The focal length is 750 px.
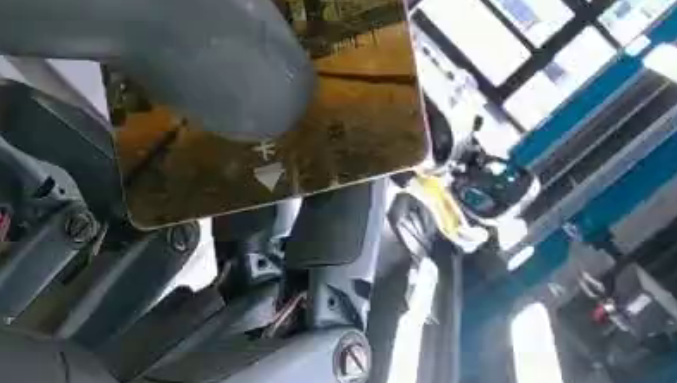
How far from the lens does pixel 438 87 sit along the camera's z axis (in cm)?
195.5

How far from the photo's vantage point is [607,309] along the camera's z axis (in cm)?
218.2

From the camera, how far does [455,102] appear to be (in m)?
1.978

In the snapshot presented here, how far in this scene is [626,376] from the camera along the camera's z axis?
2.171 metres

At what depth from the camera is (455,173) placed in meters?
2.093
